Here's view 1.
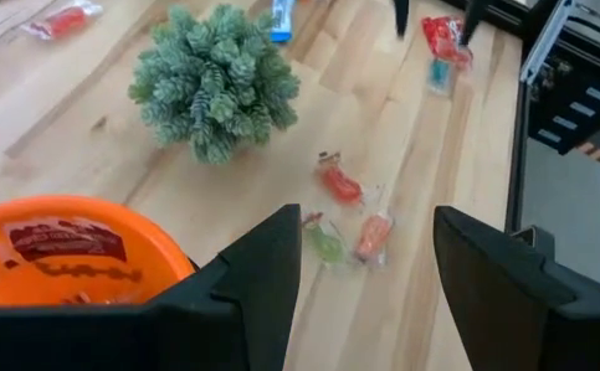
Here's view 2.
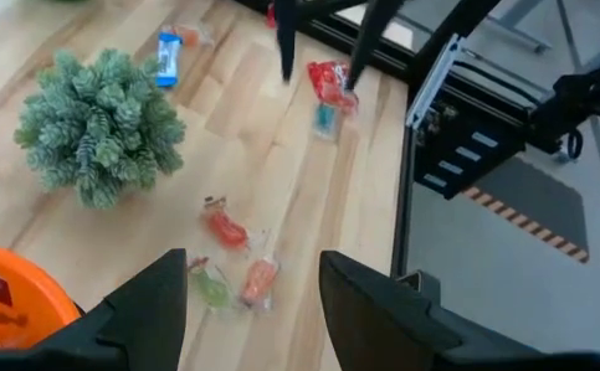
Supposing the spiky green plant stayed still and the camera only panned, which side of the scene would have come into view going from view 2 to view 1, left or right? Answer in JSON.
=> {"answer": "left"}
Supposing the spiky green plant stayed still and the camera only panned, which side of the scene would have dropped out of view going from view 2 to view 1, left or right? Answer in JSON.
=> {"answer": "right"}
